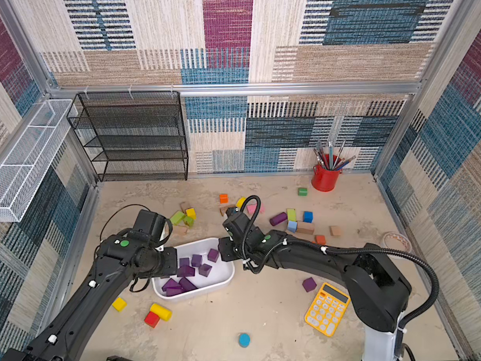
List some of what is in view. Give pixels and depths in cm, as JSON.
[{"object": "yellow calculator", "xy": [326, 312], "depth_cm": 86.2}, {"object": "blue round block", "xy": [244, 340], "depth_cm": 81.3}, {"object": "purple cube by calculator", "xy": [310, 286], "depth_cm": 91.5}, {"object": "yellow cylinder block", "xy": [166, 314], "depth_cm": 85.5}, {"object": "red pen cup", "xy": [324, 180], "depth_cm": 116.8}, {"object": "red cube block", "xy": [152, 319], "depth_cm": 85.9}]
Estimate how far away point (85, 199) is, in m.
1.221
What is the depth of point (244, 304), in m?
0.891
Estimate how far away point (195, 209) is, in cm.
109.8
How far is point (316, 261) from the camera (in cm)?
57.5
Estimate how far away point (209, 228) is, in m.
1.067
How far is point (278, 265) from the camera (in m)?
0.657
